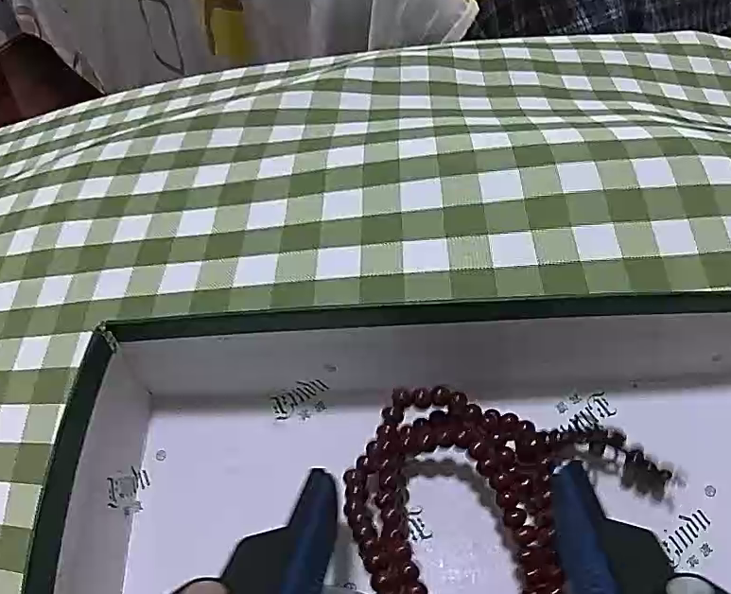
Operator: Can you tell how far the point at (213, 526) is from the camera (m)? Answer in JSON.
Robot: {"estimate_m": 0.137}
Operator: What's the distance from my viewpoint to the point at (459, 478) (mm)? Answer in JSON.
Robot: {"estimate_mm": 138}
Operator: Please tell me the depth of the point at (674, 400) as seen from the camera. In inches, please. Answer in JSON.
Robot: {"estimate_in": 5.6}
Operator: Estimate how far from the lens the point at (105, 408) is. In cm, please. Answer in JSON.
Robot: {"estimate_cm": 13.8}
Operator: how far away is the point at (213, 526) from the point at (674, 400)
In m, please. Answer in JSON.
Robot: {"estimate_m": 0.128}
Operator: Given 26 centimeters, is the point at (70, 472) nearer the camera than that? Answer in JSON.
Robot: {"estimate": true}
